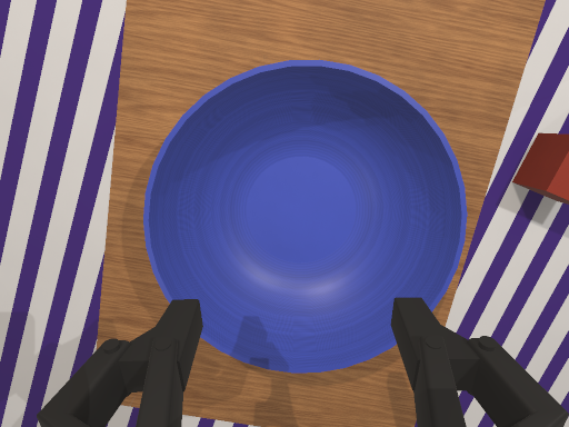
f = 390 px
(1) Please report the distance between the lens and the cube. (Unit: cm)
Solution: 24.1
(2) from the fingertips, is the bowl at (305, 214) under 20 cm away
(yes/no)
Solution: yes
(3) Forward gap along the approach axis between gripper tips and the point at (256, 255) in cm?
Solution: 12.6
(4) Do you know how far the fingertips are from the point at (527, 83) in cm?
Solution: 23.0
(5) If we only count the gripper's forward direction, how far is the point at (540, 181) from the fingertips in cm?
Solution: 12.1
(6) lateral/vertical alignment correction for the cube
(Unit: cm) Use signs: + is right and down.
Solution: (15.8, -0.9)
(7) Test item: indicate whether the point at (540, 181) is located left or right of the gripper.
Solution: right
